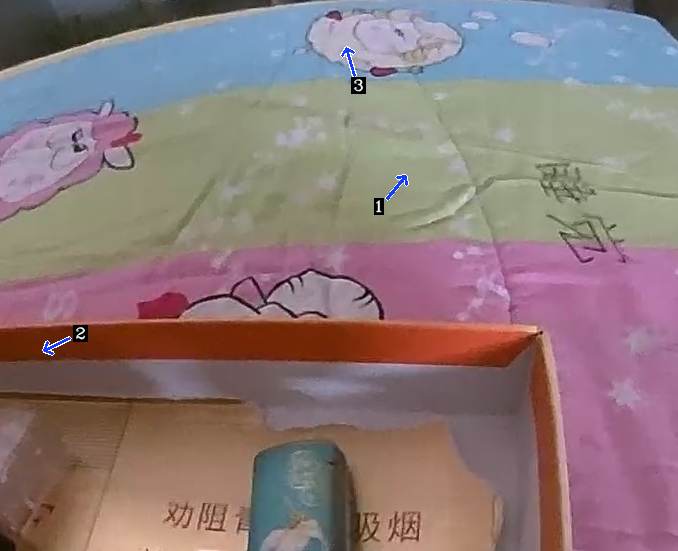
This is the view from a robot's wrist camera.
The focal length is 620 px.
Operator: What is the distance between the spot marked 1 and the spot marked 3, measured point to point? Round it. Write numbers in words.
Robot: Thirteen centimetres.
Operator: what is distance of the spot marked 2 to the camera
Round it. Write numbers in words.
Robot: Sixteen centimetres.
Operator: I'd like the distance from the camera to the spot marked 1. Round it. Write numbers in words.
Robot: Twenty-four centimetres.
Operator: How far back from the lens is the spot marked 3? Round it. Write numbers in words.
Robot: Thirty-three centimetres.
